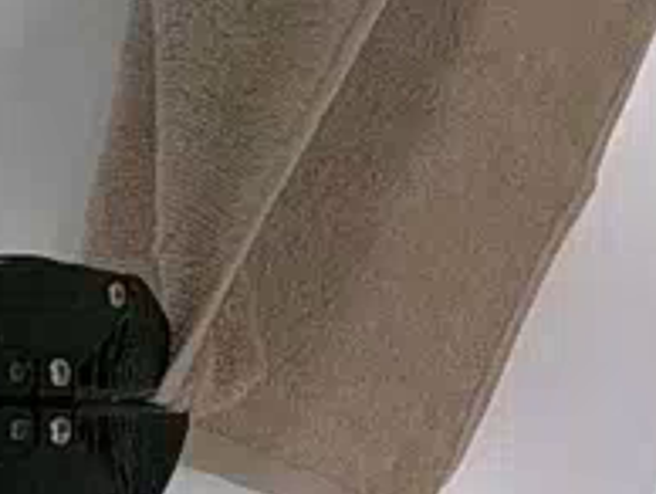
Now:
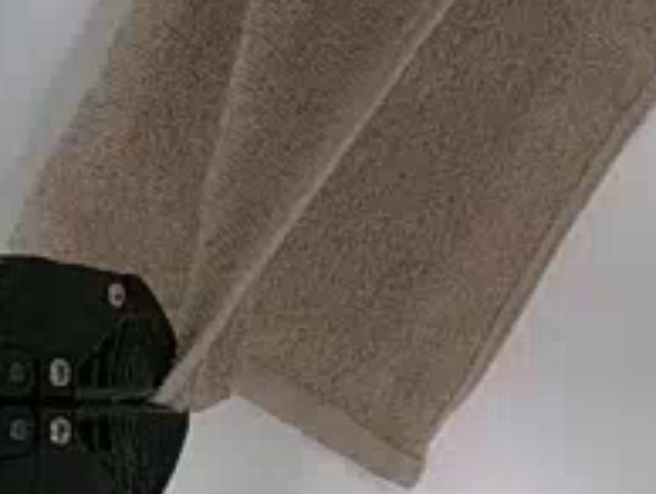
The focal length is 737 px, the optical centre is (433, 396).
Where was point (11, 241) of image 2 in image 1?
hidden
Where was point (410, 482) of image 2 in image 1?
out of view
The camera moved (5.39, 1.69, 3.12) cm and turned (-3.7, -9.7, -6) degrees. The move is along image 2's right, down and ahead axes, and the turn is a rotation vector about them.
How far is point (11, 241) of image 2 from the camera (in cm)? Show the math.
Same point in image 1: hidden, so can't triangulate
Depth ≈ 24.9 cm
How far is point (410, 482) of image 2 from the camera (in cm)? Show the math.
Same point in image 1: out of view, so can't triangulate
Depth ≈ 31.4 cm
